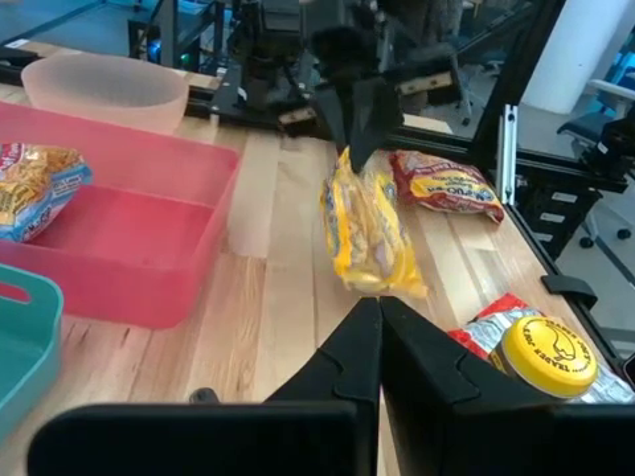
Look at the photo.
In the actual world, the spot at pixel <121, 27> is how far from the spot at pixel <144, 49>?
147.9 cm
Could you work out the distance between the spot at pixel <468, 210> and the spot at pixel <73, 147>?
44.4 cm
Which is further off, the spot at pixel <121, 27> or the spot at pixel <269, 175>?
the spot at pixel <121, 27>
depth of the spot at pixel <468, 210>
53.2 cm
